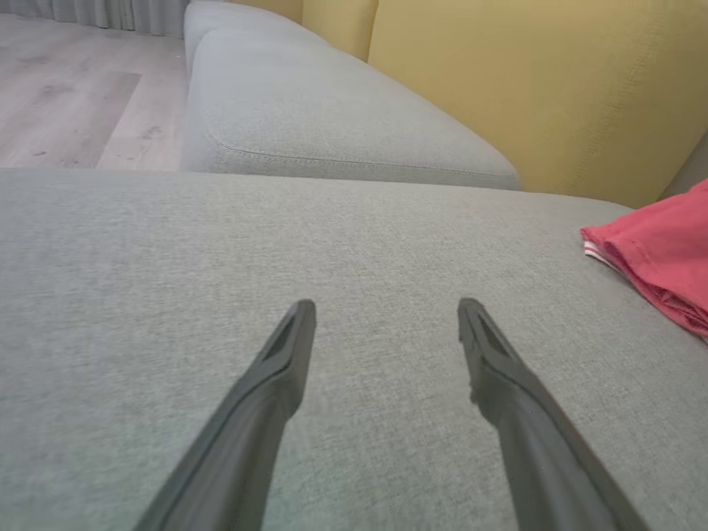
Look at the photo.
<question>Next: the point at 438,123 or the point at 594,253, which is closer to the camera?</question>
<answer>the point at 594,253</answer>
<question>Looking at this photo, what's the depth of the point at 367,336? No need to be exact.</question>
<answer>167 mm</answer>
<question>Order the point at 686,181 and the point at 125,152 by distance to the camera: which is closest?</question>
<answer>the point at 686,181</answer>
